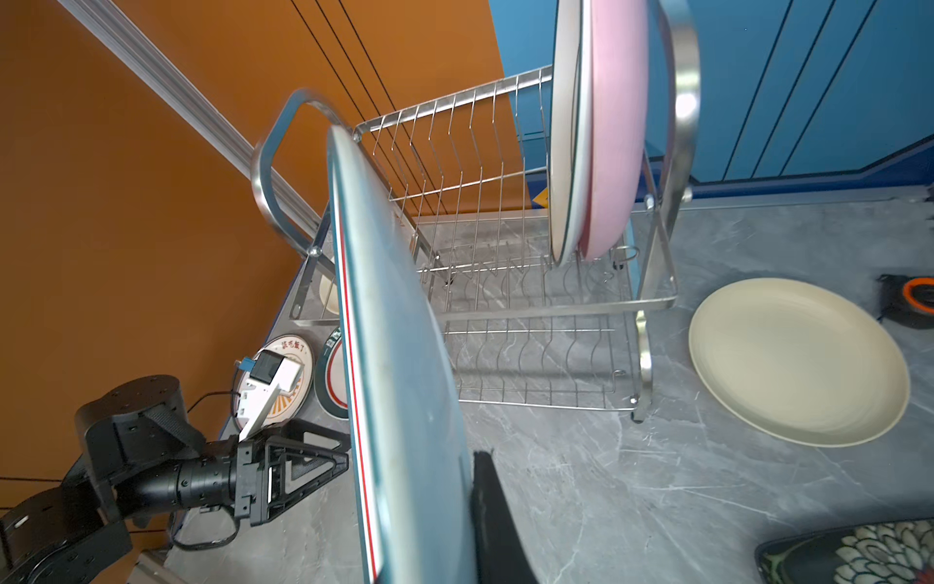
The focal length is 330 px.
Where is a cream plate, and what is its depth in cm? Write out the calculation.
Position in the image: (798, 361)
Endpoints: (772, 435), (826, 289)
Span in the image = sqrt((826 - 772)^2 + (435 - 289)^2) = 156 px
True span ≈ 19.0 cm
Depth = focal length * true span / span in the image = 330 * 19.0 / 156 = 40.2 cm
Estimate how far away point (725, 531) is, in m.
0.365
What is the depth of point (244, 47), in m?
0.552
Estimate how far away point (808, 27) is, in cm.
36.9
